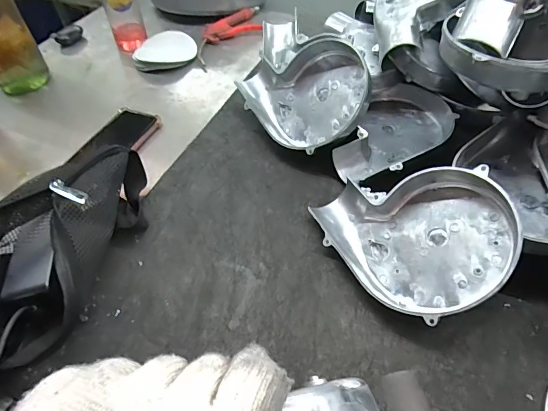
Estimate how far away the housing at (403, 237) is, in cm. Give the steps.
Edges: (322, 243), (522, 243)
Physical size: about 20.5 cm
Apparent size = 522 - 322 = 200 px
Focal length: about 380 px
Depth = focal length * physical size / apparent size = 380 * 20.5 / 200 = 39.0 cm
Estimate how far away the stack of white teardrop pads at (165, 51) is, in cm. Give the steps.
Edges: (132, 55), (197, 45)
Physical size: about 12.3 cm
Apparent size = sqrt((197 - 132)^2 + (55 - 45)^2) = 66 px
Depth = focal length * physical size / apparent size = 380 * 12.3 / 66 = 70.8 cm
